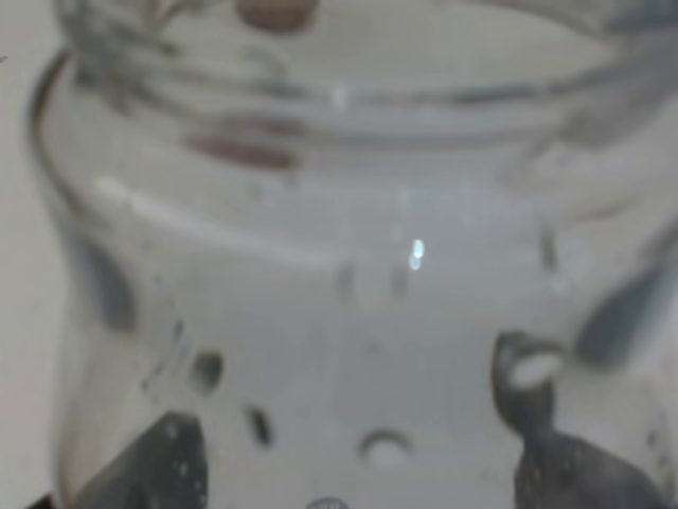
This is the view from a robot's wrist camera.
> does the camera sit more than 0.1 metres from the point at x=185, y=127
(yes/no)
Yes
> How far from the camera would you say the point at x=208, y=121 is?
0.282 metres
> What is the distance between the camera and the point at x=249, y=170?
0.270 metres
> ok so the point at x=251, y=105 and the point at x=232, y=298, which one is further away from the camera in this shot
The point at x=251, y=105
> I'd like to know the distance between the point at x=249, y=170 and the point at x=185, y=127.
0.036 metres
